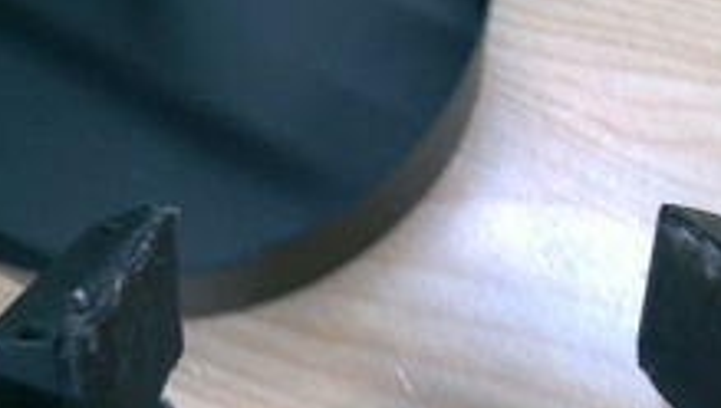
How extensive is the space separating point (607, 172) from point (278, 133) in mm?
78

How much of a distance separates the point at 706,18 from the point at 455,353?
107 millimetres

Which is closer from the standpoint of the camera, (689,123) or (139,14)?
(689,123)

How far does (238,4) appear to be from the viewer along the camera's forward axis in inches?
7.54

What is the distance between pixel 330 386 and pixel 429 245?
0.126 ft

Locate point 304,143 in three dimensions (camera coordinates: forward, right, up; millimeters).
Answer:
(173, -13, 15)

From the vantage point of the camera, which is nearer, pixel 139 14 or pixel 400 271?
pixel 400 271

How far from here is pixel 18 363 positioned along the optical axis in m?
0.066

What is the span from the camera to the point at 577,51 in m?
0.180

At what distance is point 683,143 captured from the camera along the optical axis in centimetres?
16.7

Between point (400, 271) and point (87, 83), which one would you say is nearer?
point (400, 271)

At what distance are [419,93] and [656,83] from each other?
0.057 m

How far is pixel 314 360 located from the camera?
0.154 meters

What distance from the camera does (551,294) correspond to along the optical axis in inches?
6.12

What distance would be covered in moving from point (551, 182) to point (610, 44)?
0.137 ft

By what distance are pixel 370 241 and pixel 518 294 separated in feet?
0.113

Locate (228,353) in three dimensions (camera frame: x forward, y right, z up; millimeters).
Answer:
(156, -29, -33)

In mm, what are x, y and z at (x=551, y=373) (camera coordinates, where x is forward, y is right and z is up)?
(149, 40, -36)

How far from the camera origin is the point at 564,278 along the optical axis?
157mm

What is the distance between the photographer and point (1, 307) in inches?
6.48

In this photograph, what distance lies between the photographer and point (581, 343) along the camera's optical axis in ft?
0.494
